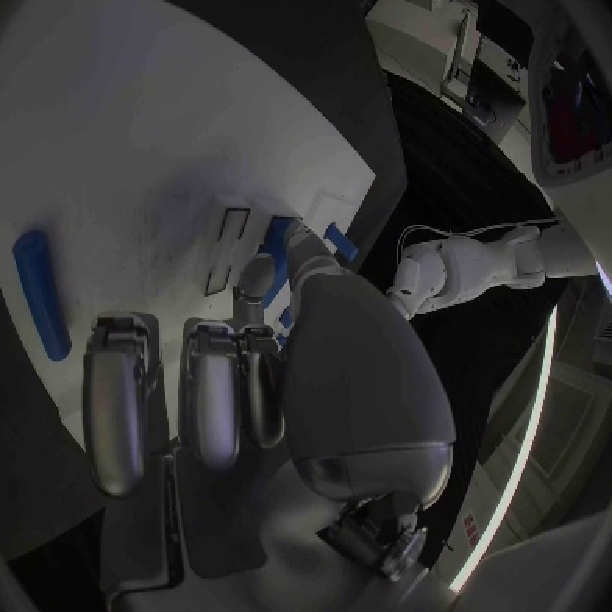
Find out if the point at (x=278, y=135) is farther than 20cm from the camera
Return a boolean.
false

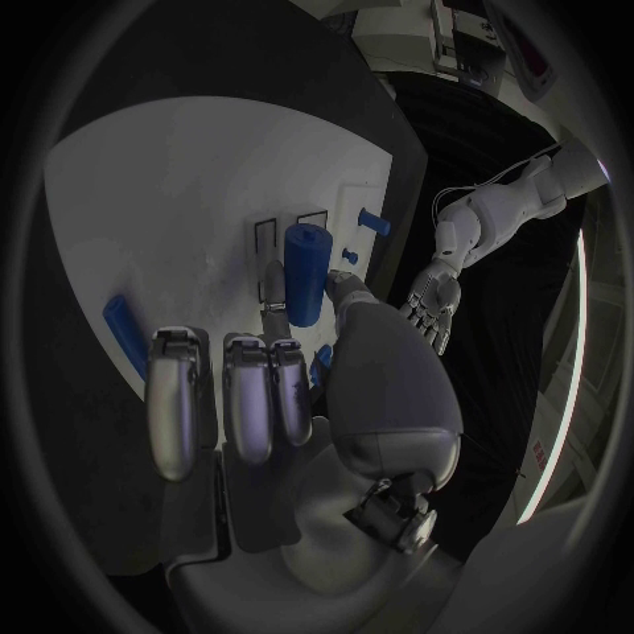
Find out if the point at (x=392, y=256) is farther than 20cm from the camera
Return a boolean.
true

